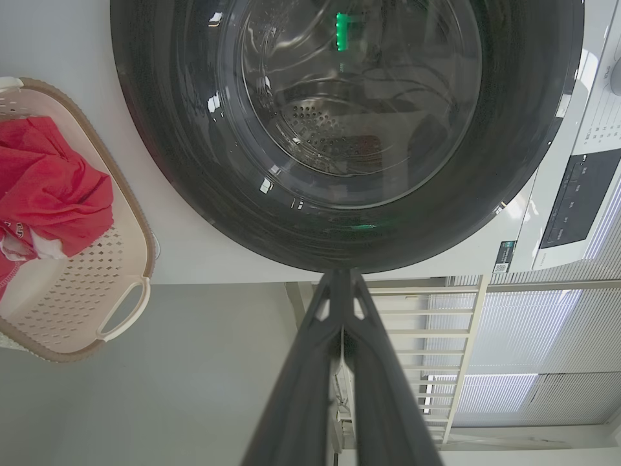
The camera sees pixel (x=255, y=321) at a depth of 1202 mm.
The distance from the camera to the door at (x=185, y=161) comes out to 395 mm.
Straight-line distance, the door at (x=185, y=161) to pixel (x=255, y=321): 909 mm.
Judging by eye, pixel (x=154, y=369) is 678 mm from the camera.
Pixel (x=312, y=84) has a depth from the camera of 396 mm.
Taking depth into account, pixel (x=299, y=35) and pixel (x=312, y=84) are 57 mm apart.
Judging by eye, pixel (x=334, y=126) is 416 mm from the camera.
